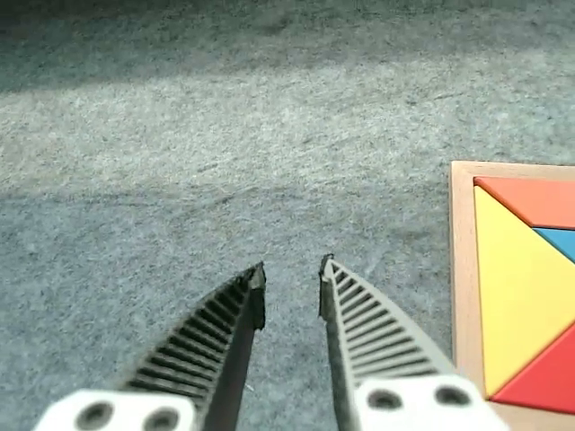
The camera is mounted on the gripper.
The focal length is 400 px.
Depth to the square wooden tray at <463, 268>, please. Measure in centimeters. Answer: About 17.9 cm
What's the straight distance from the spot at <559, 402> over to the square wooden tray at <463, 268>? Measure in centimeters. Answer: About 6.0 cm
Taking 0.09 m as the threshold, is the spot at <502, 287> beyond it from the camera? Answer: Yes
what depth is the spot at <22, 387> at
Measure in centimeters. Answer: About 19.0 cm
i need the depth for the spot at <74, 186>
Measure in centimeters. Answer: About 24.5 cm
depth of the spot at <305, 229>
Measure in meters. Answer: About 0.209 m
